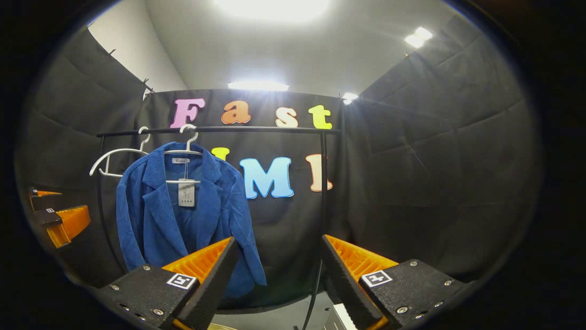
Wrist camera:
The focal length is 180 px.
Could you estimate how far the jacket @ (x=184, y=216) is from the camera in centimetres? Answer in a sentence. Looking through the camera, the jacket @ (x=184, y=216) is about 42.4 centimeters away.
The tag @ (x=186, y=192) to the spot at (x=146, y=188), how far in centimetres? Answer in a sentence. The distance from the tag @ (x=186, y=192) to the spot at (x=146, y=188) is 13.0 centimeters.
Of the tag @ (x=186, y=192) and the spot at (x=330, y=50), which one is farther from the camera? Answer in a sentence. Between the spot at (x=330, y=50) and the tag @ (x=186, y=192), the object deeper in the scene is the spot at (x=330, y=50).
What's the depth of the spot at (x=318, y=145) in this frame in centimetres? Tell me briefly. The spot at (x=318, y=145) is at a depth of 125.6 centimeters.
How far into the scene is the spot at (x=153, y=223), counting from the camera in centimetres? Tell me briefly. The spot at (x=153, y=223) is at a depth of 30.0 centimeters.
